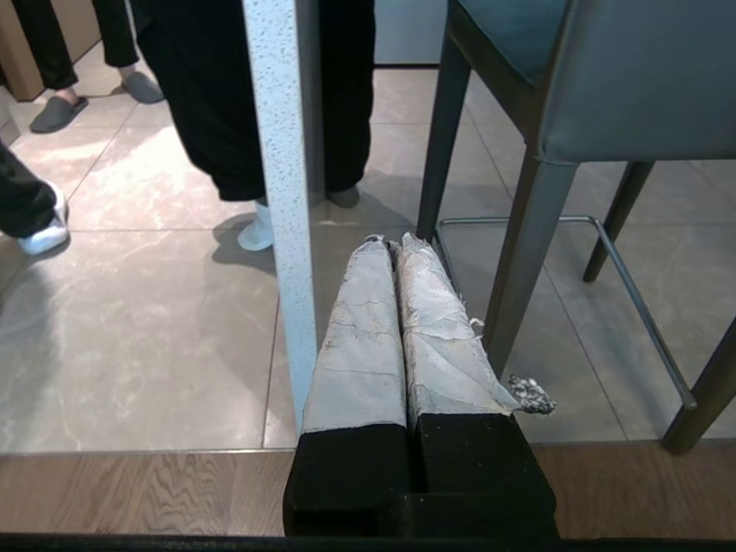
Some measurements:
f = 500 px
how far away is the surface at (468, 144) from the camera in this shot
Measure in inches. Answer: Close to 63.0 inches.
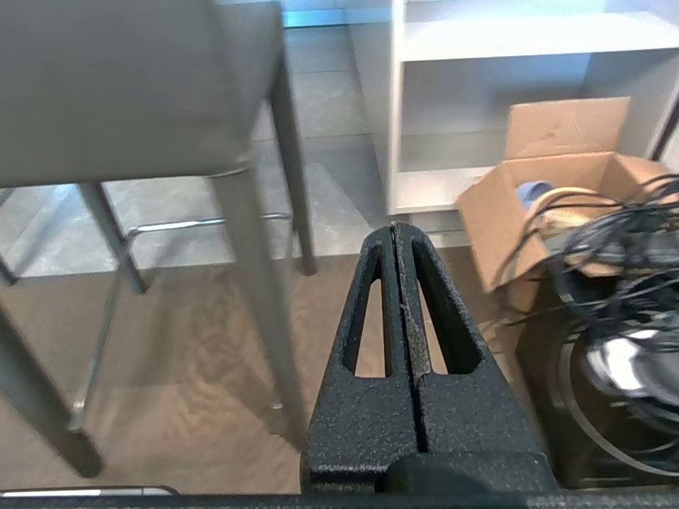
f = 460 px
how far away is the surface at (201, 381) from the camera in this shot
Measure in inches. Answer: Close to 33.5 inches.
